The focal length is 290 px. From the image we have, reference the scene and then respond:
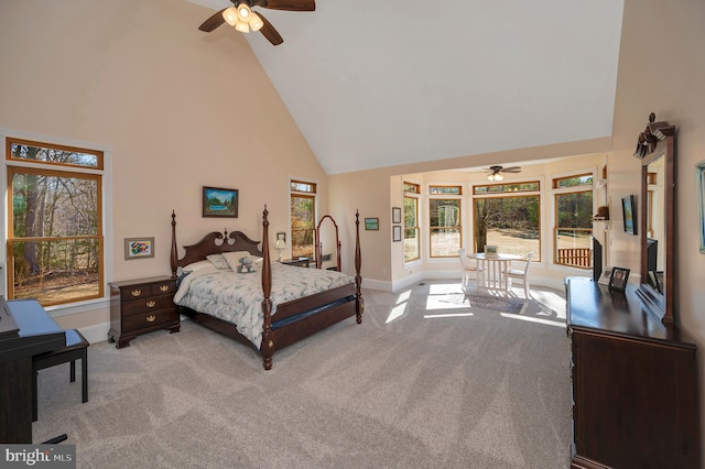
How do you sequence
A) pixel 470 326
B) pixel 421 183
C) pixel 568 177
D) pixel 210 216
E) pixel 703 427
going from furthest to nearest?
pixel 421 183 → pixel 568 177 → pixel 210 216 → pixel 470 326 → pixel 703 427

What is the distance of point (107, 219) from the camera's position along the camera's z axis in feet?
12.5

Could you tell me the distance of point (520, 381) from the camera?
2719 mm

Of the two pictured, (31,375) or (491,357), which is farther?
(491,357)

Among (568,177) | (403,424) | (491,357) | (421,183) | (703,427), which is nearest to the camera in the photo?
(703,427)

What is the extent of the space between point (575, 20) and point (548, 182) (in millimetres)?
4095

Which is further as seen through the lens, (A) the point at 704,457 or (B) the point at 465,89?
(B) the point at 465,89

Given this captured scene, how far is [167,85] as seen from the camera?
14.4ft

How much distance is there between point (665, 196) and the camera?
5.84 feet

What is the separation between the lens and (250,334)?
122 inches

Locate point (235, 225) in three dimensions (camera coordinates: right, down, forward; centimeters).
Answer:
(-210, -17, 524)

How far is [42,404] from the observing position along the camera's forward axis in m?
2.45

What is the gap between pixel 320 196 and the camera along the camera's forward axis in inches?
273

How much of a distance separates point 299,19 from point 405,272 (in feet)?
17.0

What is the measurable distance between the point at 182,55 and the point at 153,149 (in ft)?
5.08

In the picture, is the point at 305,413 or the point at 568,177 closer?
the point at 305,413

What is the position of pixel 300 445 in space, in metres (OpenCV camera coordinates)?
(-0.35, 1.42, 1.97)

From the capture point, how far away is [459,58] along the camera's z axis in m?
3.86

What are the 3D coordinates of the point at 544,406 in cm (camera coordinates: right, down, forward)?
(154, 138, 234)

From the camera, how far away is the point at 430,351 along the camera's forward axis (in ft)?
11.0

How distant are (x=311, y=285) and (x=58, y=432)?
7.81ft

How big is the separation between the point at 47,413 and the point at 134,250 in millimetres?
2189

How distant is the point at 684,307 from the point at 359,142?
5.21 meters
